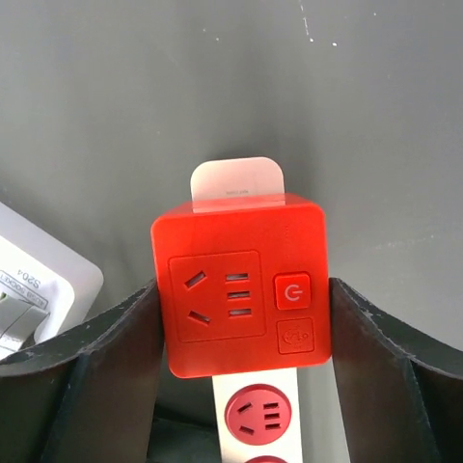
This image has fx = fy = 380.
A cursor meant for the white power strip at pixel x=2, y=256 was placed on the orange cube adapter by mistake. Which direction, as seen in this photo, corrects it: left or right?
left
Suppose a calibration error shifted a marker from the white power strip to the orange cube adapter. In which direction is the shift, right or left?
right
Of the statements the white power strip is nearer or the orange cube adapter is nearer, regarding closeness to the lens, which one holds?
the orange cube adapter is nearer
